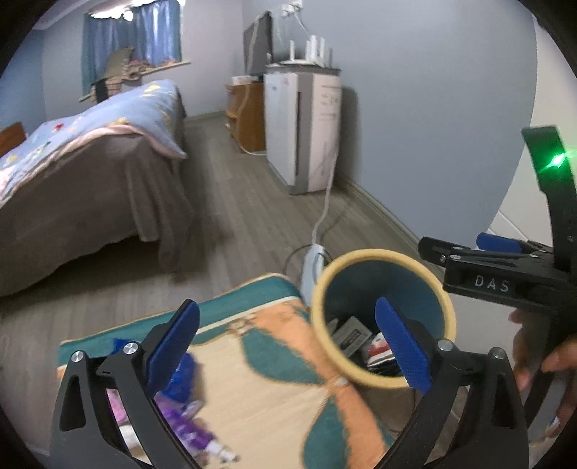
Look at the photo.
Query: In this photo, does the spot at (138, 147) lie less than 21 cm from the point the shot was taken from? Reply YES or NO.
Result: NO
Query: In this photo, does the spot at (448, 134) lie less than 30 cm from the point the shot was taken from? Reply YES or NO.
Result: NO
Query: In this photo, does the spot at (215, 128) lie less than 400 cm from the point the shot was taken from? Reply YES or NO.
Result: YES
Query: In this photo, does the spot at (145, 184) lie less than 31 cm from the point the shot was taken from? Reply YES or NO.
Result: NO
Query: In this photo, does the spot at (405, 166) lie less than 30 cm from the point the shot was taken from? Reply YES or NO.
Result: NO
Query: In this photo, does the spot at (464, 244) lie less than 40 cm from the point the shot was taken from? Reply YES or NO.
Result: NO
